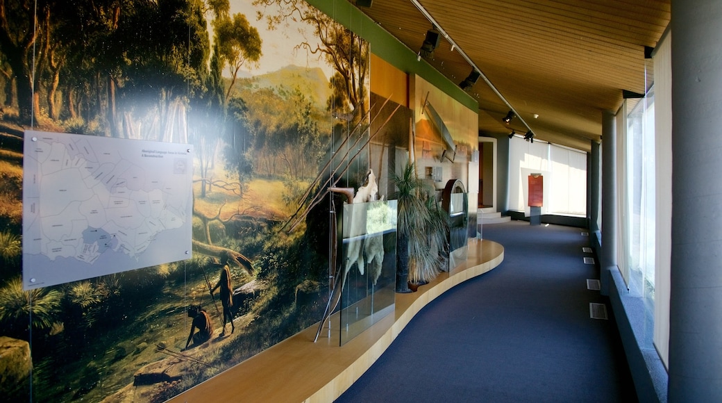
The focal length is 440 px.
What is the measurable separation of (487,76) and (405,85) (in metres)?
1.75

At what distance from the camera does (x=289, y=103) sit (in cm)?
399

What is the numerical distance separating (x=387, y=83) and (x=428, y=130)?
1971 mm

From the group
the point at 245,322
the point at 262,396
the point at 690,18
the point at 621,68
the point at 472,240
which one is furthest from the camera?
the point at 472,240

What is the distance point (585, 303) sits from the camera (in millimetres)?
6148

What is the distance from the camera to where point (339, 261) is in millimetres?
4535

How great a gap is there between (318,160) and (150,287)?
213 cm

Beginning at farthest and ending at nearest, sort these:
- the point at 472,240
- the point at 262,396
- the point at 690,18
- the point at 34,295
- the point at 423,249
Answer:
1. the point at 472,240
2. the point at 423,249
3. the point at 262,396
4. the point at 34,295
5. the point at 690,18

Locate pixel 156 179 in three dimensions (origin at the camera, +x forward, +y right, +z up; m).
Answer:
(2.68, -1.24, 0.13)

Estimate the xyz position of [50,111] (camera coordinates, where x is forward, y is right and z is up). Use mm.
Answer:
(2172, -1527, 442)

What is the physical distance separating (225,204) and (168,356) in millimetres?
1078

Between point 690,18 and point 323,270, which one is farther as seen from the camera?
point 323,270

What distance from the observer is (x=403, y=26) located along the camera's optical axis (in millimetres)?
5918

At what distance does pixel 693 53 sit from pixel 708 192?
1.76 ft

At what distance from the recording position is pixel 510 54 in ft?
17.9

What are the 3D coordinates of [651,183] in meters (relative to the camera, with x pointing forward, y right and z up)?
(4.17, 2.74, 0.17)

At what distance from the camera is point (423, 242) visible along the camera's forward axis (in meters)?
6.18

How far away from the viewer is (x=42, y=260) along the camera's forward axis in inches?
84.3

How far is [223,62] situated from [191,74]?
0.33 meters

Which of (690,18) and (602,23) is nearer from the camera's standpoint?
(690,18)

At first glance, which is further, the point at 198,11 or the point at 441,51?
the point at 441,51

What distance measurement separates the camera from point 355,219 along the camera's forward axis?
3.96 meters

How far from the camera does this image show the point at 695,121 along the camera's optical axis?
169 cm
